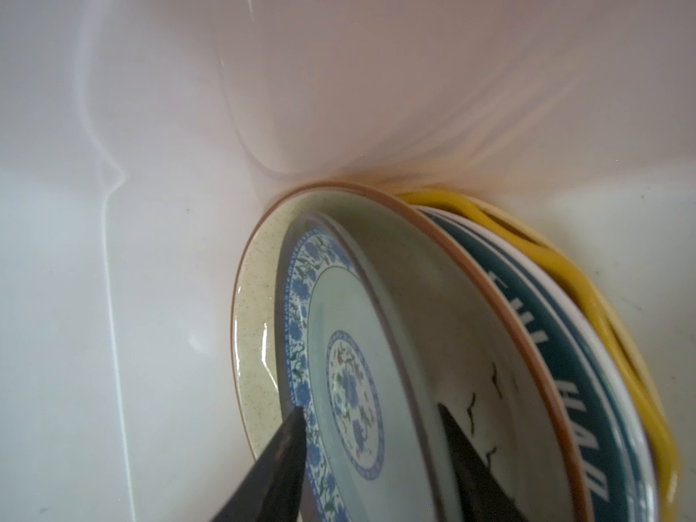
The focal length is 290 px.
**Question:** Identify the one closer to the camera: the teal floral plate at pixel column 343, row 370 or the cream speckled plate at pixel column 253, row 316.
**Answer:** The teal floral plate, by the look of it.

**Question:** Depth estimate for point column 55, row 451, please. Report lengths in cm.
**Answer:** I'd say 15.0 centimetres.

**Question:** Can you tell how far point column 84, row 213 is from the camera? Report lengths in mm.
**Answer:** 140 millimetres from the camera.

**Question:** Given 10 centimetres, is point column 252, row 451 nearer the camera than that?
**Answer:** no

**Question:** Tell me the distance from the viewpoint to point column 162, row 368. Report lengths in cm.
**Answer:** Point column 162, row 368 sits about 17.4 centimetres away.

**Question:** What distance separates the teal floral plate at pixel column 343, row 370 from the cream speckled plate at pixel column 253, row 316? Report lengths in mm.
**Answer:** ~69 millimetres

